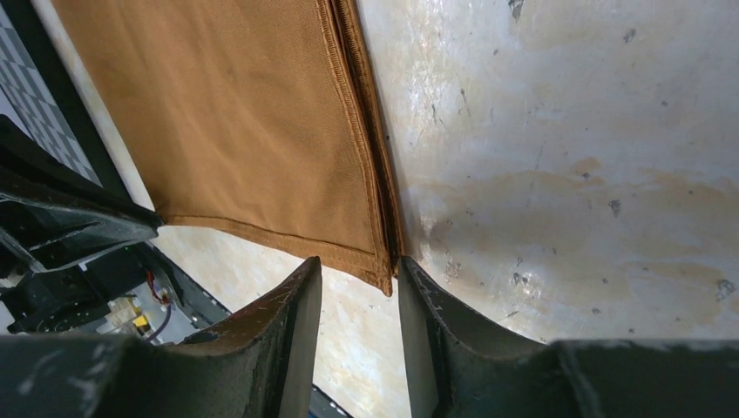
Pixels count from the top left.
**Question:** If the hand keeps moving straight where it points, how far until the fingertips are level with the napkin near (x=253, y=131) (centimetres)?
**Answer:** 7 cm

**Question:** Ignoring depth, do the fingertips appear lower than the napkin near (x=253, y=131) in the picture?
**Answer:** Yes

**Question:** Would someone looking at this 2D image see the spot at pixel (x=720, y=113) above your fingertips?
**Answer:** Yes

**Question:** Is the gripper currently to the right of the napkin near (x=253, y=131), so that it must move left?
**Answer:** Yes

